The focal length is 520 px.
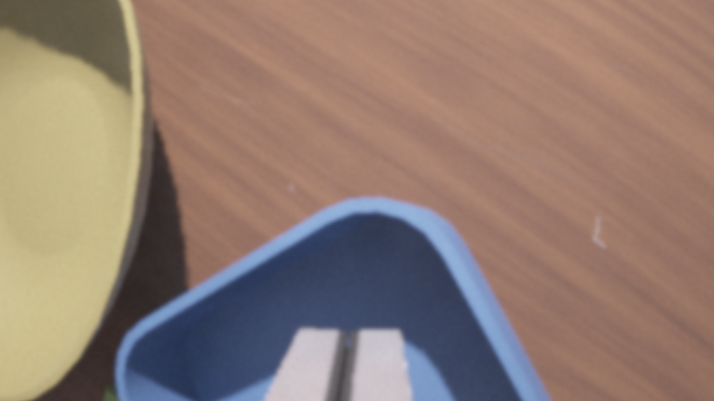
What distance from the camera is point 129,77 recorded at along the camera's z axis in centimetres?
18.0

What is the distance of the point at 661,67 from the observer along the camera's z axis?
0.476 feet

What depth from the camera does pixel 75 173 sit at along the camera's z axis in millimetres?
199

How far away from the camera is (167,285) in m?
0.188

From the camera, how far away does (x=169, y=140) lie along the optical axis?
19.1 cm

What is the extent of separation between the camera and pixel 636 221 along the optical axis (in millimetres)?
146

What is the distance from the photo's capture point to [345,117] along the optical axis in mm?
172

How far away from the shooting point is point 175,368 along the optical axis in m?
0.174

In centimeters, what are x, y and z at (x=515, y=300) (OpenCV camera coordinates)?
(4.9, 3.1, 15.5)
